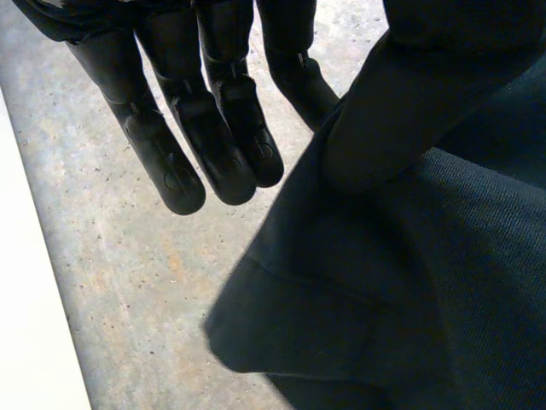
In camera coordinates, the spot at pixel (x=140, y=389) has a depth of 55.6cm.
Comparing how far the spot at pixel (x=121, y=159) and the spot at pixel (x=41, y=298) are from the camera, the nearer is the spot at pixel (x=41, y=298).
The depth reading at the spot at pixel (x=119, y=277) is 61.7cm.
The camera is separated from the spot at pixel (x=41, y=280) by 61.3cm.
